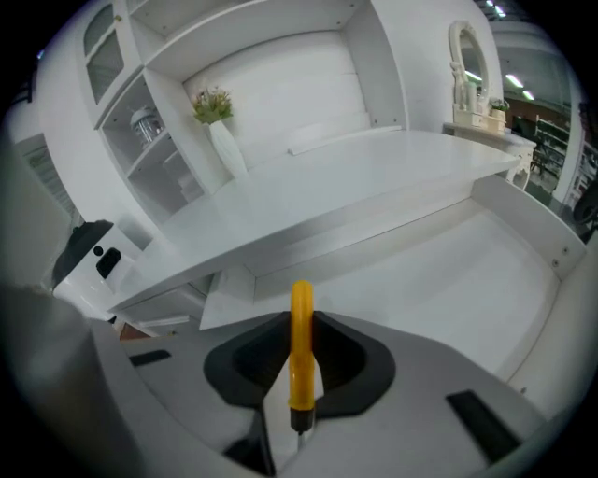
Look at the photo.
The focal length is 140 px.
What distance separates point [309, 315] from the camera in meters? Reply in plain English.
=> I'd estimate 0.105 metres.
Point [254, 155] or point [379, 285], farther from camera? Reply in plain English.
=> Point [254, 155] is farther.
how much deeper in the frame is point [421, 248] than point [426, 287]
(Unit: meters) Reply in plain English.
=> 0.033 metres behind.
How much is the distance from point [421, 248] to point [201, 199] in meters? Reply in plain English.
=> The distance is about 0.619 metres.
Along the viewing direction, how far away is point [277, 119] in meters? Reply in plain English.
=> I'd say 0.466 metres.
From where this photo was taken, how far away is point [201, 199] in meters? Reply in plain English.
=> Point [201, 199] sits about 0.434 metres away.
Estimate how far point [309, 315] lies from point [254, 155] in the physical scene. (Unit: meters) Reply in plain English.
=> Just about 0.648 metres.
